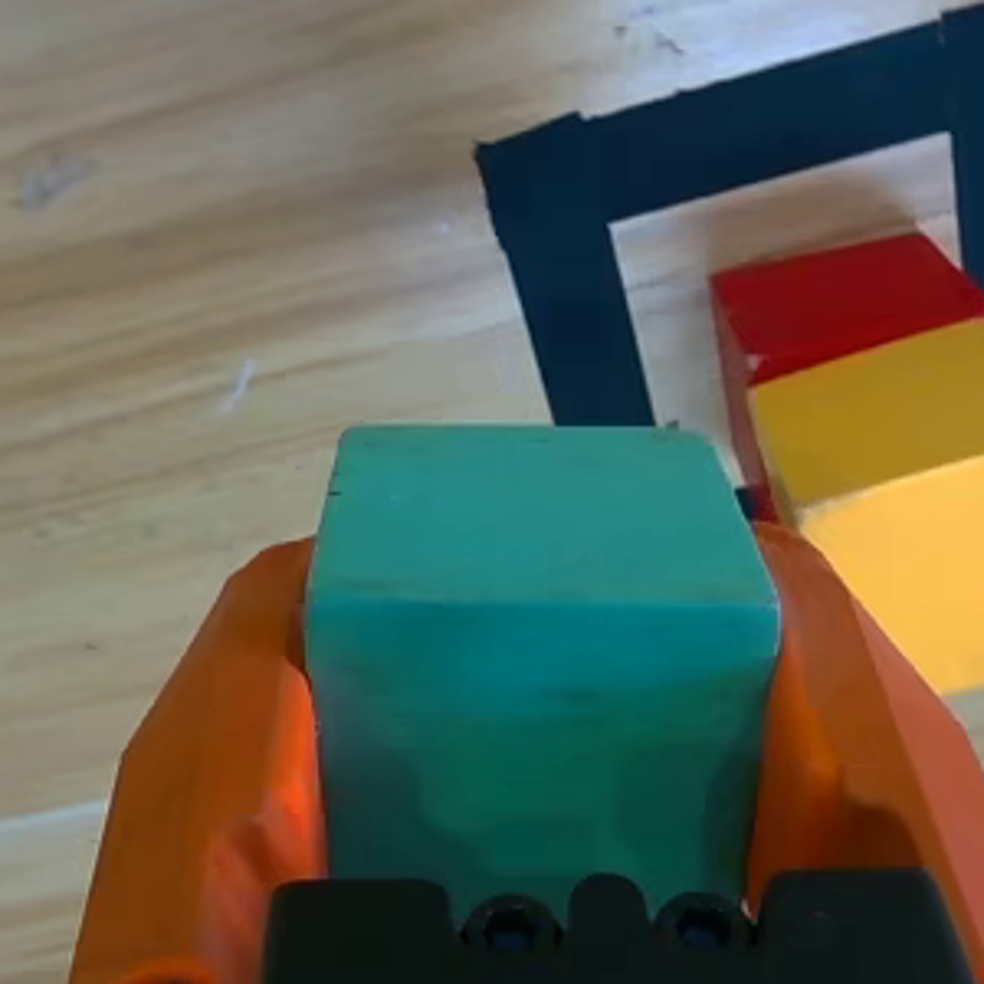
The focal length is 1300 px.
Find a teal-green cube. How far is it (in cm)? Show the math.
Location: (542, 605)
Endpoints: (309, 672), (772, 672)
Size in the image = 772 - 309 = 463 px
True size ≈ 4.1 cm
Distance = focal length × true size / size in the image = 1300 × 4.1 / 463 = 11.5 cm
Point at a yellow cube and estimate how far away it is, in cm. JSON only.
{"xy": [920, 457], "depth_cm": 17.8}
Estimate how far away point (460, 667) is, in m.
0.114
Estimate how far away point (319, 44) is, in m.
0.225
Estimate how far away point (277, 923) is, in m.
0.079
